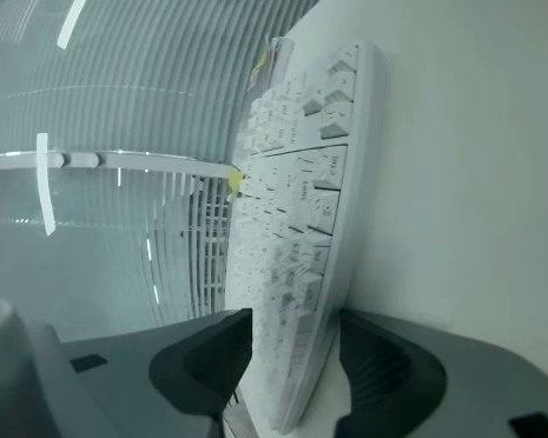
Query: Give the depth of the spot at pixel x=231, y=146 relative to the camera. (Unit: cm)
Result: about 40.0 cm
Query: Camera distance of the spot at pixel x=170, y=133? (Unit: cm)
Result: about 34.5 cm
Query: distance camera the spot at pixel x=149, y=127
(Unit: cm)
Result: about 32.3 cm
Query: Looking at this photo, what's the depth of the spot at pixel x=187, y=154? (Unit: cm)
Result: about 37.1 cm
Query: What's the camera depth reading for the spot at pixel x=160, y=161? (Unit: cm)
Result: about 33.6 cm
